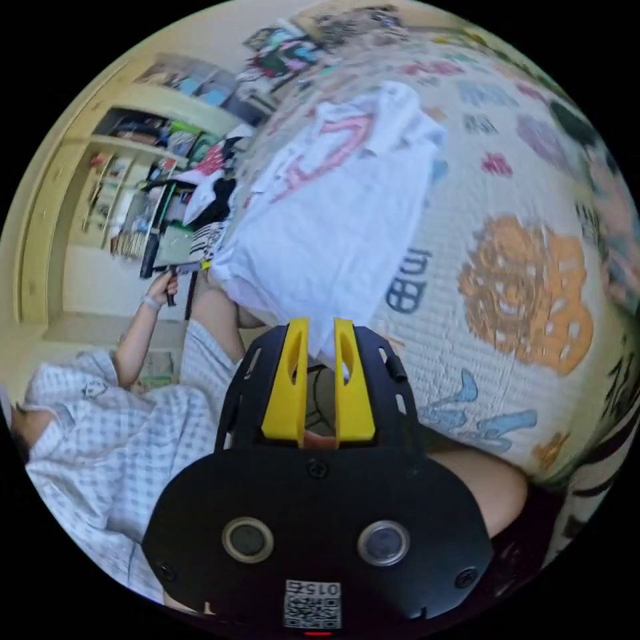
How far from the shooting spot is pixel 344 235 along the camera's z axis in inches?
9.41

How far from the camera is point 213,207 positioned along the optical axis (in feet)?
1.831

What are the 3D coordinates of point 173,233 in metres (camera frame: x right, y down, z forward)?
(-1.838, -1.153, 1.723)

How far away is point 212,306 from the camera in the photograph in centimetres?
50.0

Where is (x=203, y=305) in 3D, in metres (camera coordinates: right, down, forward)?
(-0.359, -0.064, 0.504)

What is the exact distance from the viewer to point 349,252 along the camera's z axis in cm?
23.5

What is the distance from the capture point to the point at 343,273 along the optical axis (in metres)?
0.238

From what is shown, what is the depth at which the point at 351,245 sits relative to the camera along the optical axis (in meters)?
0.233

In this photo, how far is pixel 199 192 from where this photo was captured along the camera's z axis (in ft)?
1.750

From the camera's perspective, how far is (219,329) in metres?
0.483

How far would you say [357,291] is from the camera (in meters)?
0.229
